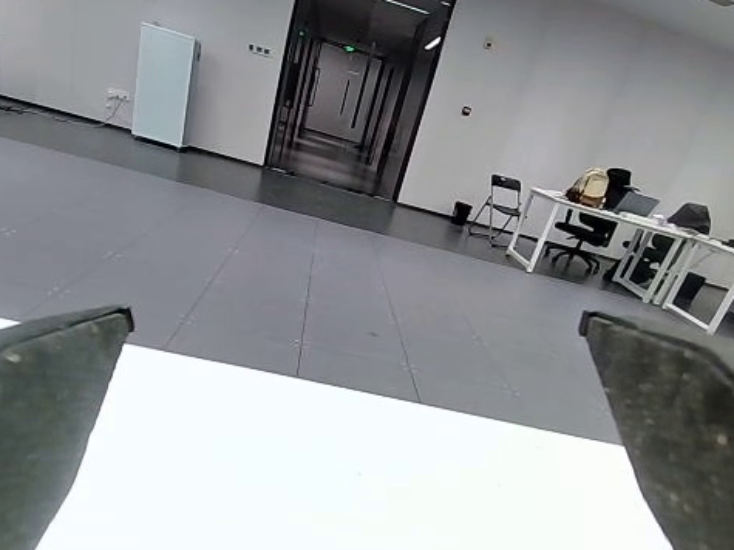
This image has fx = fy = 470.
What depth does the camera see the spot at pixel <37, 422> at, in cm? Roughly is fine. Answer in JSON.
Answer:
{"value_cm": 7}
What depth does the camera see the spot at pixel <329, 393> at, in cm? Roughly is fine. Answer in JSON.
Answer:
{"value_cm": 41}
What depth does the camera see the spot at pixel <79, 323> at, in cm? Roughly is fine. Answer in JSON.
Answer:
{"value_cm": 8}
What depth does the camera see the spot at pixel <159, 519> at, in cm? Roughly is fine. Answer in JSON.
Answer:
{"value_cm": 25}
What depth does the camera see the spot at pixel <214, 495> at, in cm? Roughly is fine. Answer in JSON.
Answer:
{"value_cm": 28}
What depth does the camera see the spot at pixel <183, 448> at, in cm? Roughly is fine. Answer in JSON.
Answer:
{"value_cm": 30}
